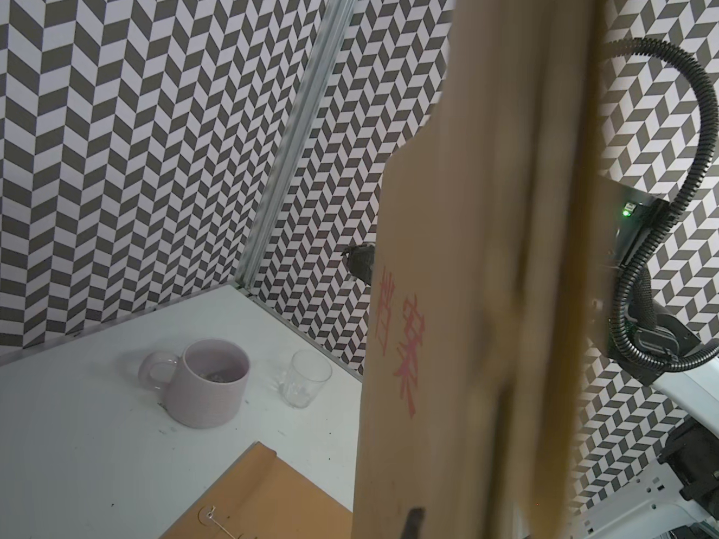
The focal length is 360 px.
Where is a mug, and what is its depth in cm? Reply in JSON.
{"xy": [203, 392], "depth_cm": 50.3}
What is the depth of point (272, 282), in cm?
85.3
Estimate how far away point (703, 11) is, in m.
0.53
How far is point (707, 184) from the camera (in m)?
0.59
